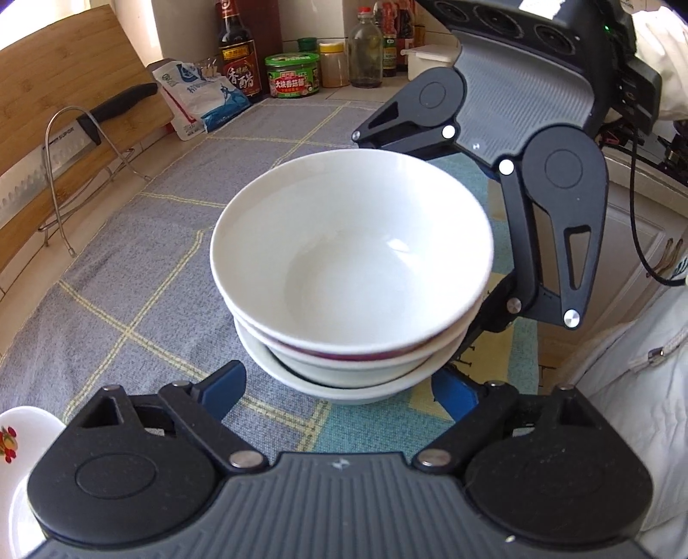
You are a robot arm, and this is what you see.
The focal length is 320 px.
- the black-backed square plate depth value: not in view
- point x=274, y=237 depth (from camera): 15 centimetres
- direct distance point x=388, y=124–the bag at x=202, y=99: 41 centimetres
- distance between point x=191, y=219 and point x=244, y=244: 19 centimetres
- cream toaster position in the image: no cream toaster visible
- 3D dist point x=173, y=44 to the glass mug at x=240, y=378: glass mug not found
